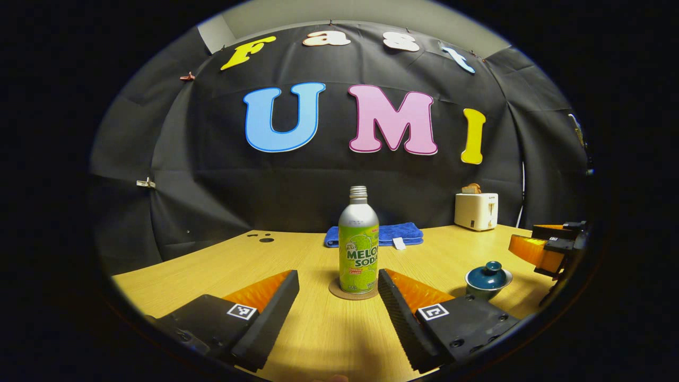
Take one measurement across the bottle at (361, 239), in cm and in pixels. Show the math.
Actual size ≈ 6.0 cm
Edges: (338, 239), (378, 239)
Size in pixels = 378 - 338 = 40 px
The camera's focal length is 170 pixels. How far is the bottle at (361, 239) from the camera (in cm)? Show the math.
Depth = focal length * actual size / size in pixels = 170 * 6.0 / 40 = 25.5 cm
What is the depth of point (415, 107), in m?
0.574
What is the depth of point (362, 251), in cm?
23.7
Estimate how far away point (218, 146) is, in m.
0.584
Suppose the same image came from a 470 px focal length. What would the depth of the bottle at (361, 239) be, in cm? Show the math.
Depth = focal length * actual size / size in pixels = 470 * 6.0 / 40 = 70.5 cm
